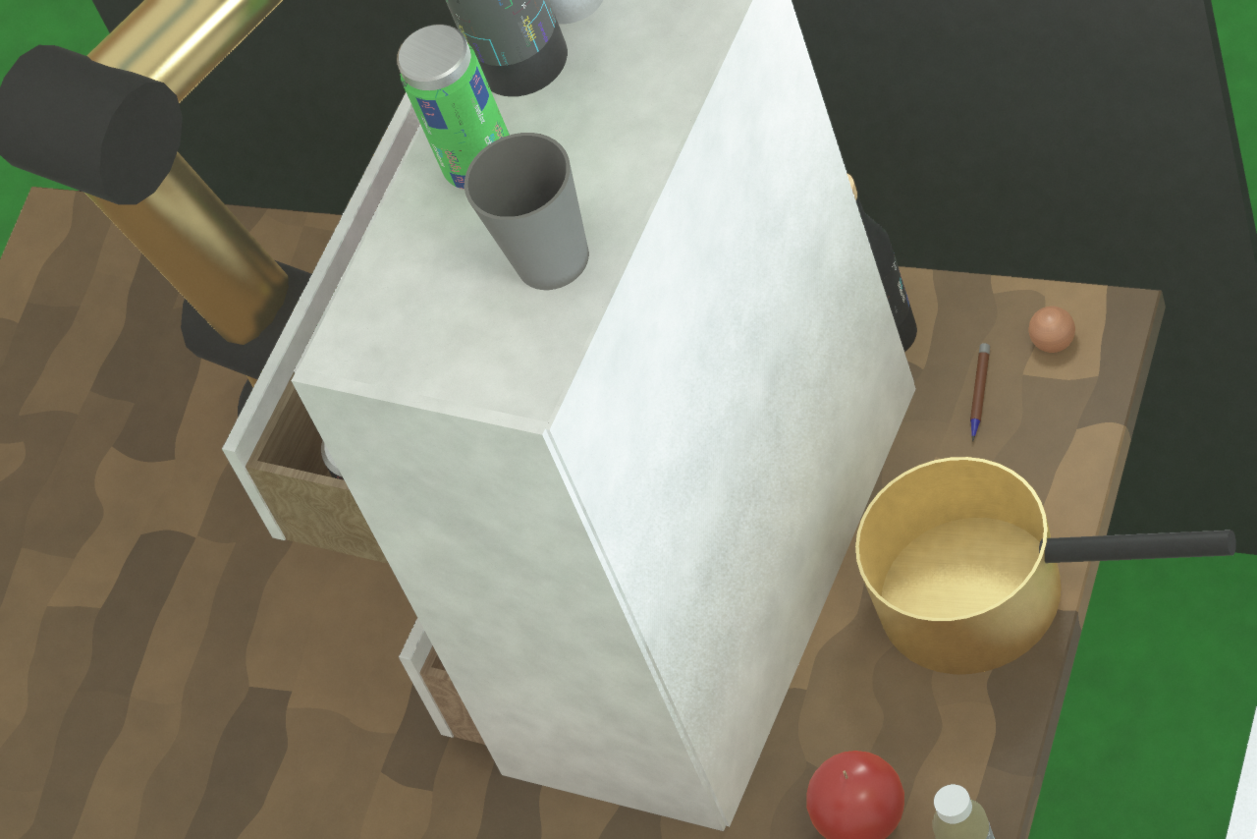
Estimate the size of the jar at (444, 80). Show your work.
Actual size ≈ 11.0 cm
Opposite edges: (421, 28), (476, 154)
Size in pixels = √((476 - 421)² + (154 - 28)²) = 137 px
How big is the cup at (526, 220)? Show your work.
Actual size ≈ 12.3 cm
Opposite edges: (508, 136), (542, 289)
Size in pixels = √((542 - 508)² + (289 - 136)²) = 157 px
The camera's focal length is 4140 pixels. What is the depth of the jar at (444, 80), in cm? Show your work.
Distance = focal length × actual size / size in pixels = 4140 × 11.0 / 137 = 332.4 cm
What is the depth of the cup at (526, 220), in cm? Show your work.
Distance = focal length × actual size / size in pixels = 4140 × 12.3 / 157 = 324.3 cm
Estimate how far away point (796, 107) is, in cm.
344.5
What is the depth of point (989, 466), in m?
3.660
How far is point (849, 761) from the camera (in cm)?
354.2
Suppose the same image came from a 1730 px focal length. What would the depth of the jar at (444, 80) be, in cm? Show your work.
Distance = focal length × actual size / size in pixels = 1730 × 11.0 / 137 = 138.9 cm
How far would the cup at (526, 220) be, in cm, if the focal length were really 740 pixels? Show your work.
Distance = focal length × actual size / size in pixels = 740 × 12.3 / 157 = 58.0 cm
